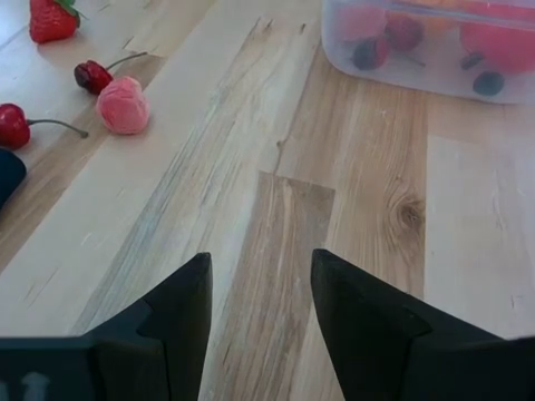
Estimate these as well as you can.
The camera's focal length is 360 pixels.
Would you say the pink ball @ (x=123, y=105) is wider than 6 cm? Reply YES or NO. NO
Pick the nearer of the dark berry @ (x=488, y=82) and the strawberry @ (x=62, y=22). dark berry
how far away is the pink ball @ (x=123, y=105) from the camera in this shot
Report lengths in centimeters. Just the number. 19.6
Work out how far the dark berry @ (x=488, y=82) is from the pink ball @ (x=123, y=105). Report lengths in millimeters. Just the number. 217
